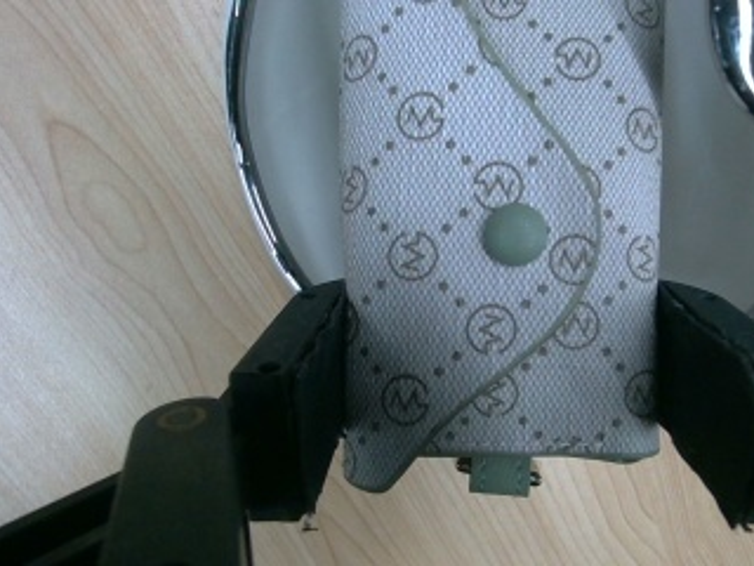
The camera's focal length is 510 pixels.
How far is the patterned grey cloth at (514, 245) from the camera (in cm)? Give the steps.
Physical size: about 5.3 cm
Opposite edges: (347, 245), (656, 245)
Size in pixels = 656 - 347 = 309 px
Depth = focal length * physical size / size in pixels = 510 * 5.3 / 309 = 8.7 cm
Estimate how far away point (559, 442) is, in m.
0.088
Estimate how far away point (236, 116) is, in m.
0.103
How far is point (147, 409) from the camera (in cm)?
17.8
